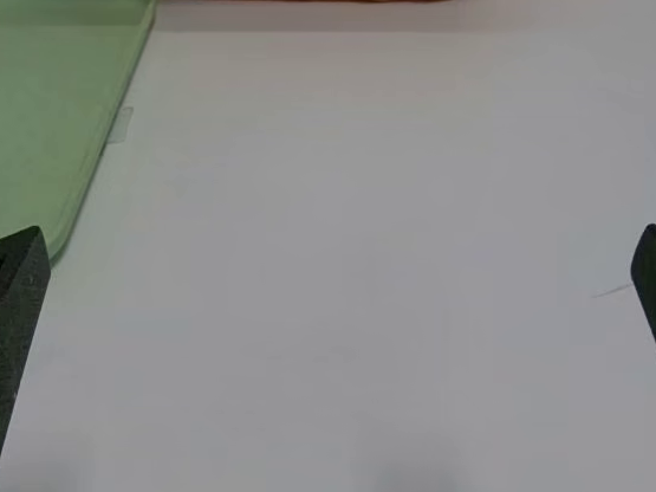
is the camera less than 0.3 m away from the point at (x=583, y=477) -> Yes.
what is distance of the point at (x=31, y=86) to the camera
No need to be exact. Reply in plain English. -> I'd say 0.37 m.
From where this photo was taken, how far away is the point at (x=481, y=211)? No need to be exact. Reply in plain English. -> 0.31 m, roughly.
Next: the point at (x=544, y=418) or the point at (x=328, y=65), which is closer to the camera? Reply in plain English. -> The point at (x=544, y=418) is nearer the lens.
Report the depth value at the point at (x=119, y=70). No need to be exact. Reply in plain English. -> I'd estimate 0.39 m.
